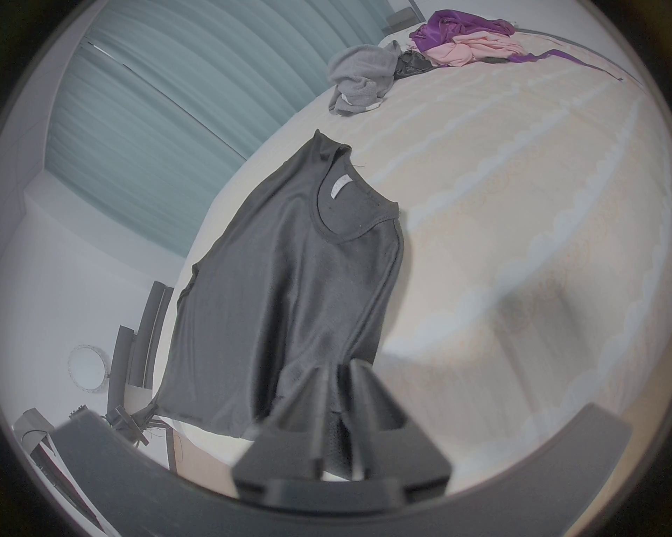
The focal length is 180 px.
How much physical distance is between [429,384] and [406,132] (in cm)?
25.5

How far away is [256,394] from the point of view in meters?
0.120

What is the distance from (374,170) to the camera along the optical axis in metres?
0.184

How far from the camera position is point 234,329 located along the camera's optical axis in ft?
0.659

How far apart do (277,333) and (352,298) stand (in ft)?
0.265

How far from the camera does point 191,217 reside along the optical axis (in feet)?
5.362

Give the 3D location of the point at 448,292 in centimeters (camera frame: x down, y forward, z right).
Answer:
(1.4, 9.7, 6.7)

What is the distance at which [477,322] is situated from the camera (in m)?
0.080

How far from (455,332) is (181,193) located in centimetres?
219.5

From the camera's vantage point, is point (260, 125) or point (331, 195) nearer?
point (331, 195)

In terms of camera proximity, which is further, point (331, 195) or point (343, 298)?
point (331, 195)

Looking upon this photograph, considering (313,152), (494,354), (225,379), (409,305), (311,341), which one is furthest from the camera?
(313,152)

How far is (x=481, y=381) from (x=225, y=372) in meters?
0.238

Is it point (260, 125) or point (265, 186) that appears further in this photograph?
point (260, 125)

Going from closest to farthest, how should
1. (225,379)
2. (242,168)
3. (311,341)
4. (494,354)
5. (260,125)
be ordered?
1. (494,354)
2. (311,341)
3. (225,379)
4. (242,168)
5. (260,125)

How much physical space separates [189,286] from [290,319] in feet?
1.553

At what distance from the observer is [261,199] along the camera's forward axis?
1.045ft

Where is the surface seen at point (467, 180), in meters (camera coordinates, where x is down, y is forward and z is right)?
(-0.070, 0.115, 0.104)

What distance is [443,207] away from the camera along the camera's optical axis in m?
0.120

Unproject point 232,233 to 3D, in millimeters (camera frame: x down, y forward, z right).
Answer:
(-76, 353, -221)

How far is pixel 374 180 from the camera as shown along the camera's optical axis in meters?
0.176

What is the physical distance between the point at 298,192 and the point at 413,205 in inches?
6.99

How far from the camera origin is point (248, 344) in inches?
6.71
